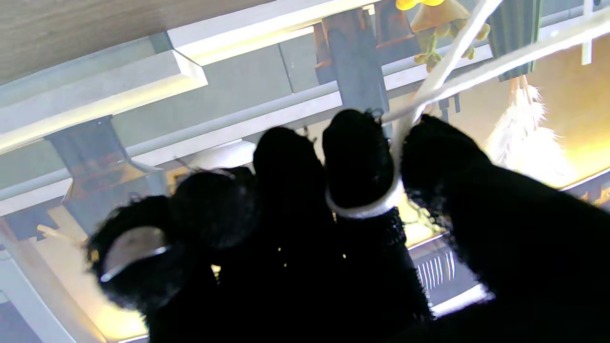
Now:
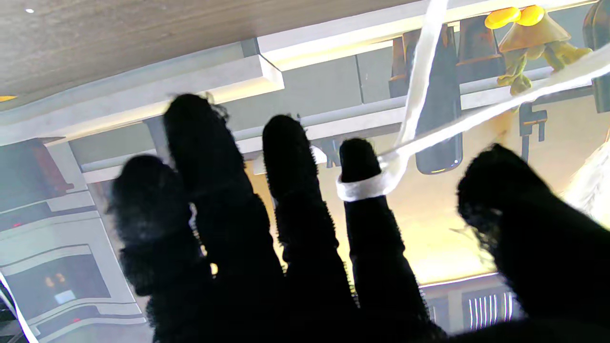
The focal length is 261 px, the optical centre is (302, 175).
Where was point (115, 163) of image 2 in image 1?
[17, 191]
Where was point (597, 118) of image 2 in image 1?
[500, 86]
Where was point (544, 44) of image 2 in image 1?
[449, 22]
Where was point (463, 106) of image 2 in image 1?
[387, 87]
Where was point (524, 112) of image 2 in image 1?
hidden
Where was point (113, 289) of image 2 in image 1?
[45, 334]
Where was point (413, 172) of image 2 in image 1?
hidden
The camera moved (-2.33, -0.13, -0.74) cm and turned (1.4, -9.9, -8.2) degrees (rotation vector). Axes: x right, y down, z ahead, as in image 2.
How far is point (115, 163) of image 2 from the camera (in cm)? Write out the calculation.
Same point in image 1: (17, 191)
Lens distortion: too large to triangulate
Depth by eye ≈ 50.4 cm
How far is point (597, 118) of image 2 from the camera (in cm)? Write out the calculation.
Same point in image 1: (500, 86)
Lens distortion: too large to triangulate
Depth by eye ≈ 43.8 cm
